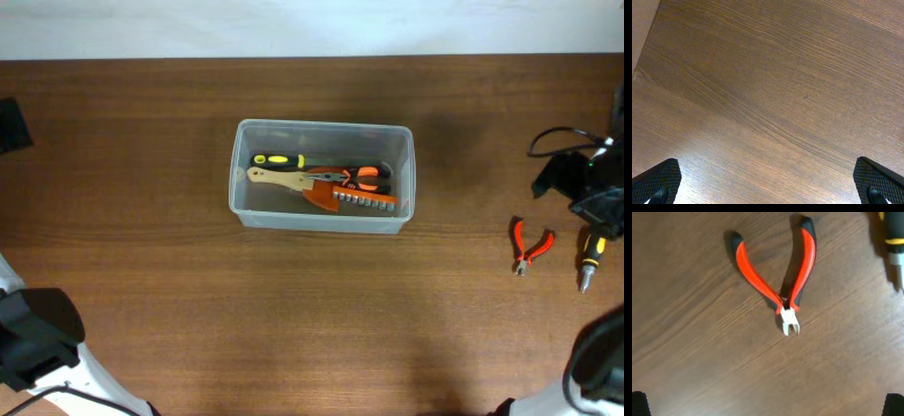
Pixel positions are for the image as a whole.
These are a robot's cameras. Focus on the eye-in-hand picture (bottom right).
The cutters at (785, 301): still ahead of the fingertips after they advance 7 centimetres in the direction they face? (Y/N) Y
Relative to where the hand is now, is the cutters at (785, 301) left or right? right
